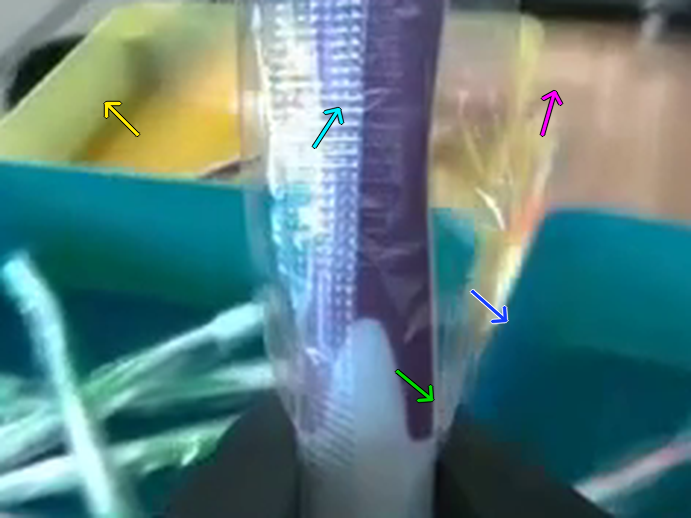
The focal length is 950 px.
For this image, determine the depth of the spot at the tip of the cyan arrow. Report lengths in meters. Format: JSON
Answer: {"answer_m": 0.087}
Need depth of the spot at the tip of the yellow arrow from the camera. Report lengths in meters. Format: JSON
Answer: {"answer_m": 0.573}
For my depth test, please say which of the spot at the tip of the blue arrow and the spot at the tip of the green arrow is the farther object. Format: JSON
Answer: {"answer": "spot at the tip of the blue arrow"}
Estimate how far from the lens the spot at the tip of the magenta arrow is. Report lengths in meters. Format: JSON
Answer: {"answer_m": 0.601}
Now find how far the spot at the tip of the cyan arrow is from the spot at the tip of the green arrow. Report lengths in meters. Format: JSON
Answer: {"answer_m": 0.028}
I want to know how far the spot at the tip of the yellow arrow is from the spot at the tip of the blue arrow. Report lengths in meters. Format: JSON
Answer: {"answer_m": 0.321}
